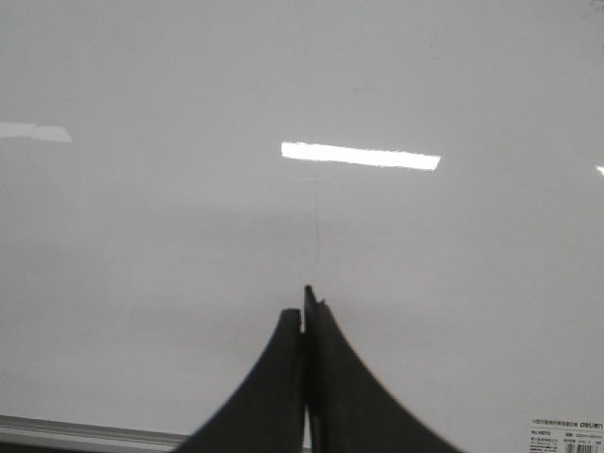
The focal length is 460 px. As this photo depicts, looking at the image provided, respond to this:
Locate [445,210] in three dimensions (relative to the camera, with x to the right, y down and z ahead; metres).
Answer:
(0.096, -0.003, 0.305)

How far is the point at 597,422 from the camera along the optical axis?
12.28 inches

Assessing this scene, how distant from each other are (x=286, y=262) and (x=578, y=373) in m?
0.20

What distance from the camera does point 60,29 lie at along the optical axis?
317mm

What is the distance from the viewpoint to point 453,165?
30.4 centimetres

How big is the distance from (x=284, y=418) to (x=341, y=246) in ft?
0.79

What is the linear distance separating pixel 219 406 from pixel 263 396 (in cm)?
27.3

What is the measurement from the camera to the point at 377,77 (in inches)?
12.01

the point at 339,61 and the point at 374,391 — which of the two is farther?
the point at 339,61

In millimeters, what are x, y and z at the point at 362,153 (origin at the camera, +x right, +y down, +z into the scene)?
(42, -41, 306)

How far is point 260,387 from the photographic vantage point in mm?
79

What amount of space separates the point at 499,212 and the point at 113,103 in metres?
0.27

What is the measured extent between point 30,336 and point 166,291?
10.3cm

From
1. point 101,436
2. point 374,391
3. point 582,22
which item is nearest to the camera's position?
point 374,391

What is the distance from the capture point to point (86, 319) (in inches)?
12.80

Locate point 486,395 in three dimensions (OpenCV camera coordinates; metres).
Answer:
(0.124, 0.120, 0.311)

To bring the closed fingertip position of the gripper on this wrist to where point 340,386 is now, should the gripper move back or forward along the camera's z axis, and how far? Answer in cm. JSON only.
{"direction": "back", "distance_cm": 3.8}

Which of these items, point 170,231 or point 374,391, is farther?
point 170,231

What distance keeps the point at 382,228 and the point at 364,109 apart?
3.14 inches

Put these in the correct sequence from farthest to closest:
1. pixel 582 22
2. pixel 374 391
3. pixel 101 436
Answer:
pixel 101 436, pixel 582 22, pixel 374 391

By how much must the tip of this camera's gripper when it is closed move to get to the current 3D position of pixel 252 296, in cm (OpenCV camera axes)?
(-3.5, 2.3, 19.8)

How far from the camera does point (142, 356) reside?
1.065 ft

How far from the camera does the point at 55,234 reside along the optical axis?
0.32m

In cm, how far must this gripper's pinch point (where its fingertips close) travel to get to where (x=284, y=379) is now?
3.6

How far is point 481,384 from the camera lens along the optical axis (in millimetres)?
310

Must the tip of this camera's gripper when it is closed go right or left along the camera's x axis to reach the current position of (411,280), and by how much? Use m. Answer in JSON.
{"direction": "right", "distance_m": 0.071}
